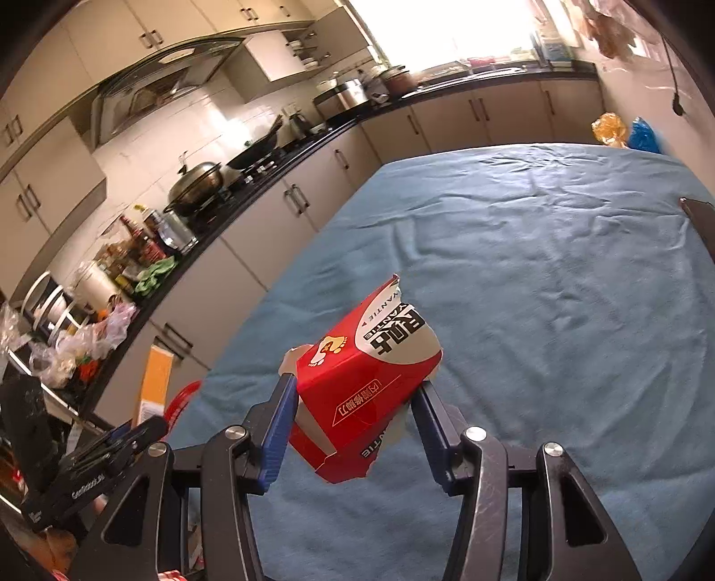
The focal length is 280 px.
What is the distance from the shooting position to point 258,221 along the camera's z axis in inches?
39.73

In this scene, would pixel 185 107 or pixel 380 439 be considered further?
pixel 185 107

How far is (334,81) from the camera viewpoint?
129.7 centimetres

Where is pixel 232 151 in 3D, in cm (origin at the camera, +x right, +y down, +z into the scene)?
(-72.9, -96.4, 135.7)

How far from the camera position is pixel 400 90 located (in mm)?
1370

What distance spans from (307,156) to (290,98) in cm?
100.7

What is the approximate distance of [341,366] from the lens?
10.8 centimetres

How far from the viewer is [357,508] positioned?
149 millimetres

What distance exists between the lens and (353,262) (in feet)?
1.15

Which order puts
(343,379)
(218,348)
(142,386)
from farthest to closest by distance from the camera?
(218,348) → (142,386) → (343,379)

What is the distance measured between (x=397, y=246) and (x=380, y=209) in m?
0.13

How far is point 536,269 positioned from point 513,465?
20.6 centimetres

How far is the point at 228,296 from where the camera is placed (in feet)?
3.10

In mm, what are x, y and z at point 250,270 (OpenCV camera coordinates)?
(-394, -152, 1008)

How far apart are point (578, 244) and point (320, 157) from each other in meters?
1.29

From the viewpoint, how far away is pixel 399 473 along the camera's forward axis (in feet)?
0.51

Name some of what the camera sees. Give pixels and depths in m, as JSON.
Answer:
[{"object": "torn red carton", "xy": [367, 371], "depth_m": 0.106}]

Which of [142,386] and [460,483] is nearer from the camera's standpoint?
[460,483]
